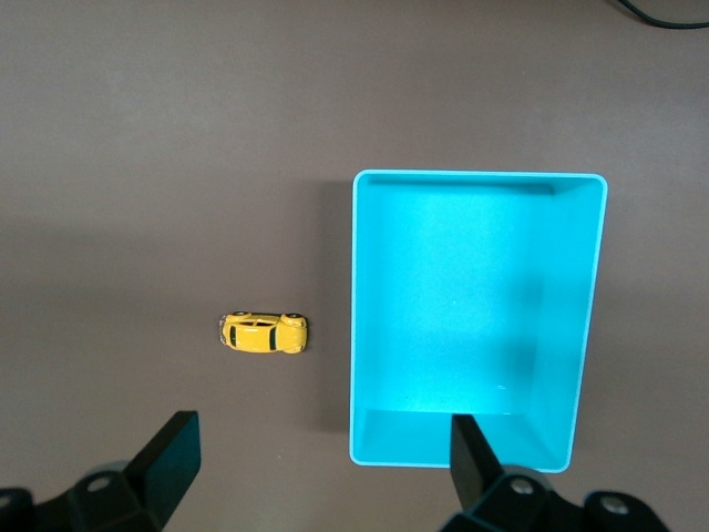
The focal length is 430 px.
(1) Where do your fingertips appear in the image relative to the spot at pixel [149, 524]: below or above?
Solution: In the image, the fingertips are above the spot at pixel [149, 524].
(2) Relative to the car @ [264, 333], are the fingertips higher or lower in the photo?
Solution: In the photo, the fingertips appear lower than the car @ [264, 333].
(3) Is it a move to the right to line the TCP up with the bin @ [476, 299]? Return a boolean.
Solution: true
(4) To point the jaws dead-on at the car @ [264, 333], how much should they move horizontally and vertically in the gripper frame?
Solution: Move 99 mm left and 61 mm down.
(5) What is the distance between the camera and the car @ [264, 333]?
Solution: About 520 mm from the camera.
